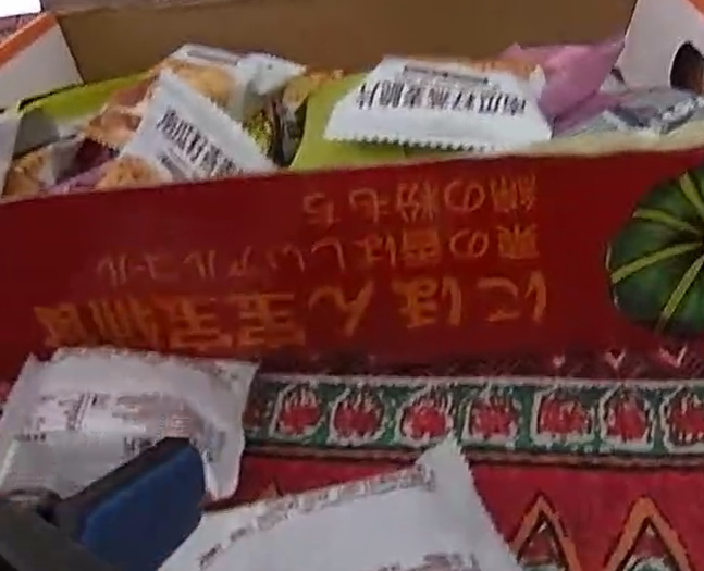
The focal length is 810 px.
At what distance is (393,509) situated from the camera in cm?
17.3

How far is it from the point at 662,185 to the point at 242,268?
4.39 inches

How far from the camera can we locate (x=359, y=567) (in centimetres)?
16.2

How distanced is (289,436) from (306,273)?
1.80 inches

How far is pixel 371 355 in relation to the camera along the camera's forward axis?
23.4cm

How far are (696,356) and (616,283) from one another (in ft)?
0.126

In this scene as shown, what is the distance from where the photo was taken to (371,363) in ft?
0.794

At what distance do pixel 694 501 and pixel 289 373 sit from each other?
0.403 feet

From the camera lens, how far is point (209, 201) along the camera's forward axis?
0.670 ft

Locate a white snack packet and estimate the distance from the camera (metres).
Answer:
(360, 569), 0.162 metres

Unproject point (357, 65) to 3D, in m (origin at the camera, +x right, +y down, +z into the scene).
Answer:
(0.001, -0.114, 0.411)

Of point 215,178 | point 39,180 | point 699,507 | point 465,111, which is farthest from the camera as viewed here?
point 39,180

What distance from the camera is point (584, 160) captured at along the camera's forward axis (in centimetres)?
18.8

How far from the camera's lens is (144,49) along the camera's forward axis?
0.417m

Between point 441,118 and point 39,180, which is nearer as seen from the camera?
point 441,118

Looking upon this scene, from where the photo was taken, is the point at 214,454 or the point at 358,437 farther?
the point at 358,437

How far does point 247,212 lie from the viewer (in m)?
0.205

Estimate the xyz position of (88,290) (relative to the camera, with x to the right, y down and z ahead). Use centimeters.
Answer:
(-7.7, 0.2, 22.7)
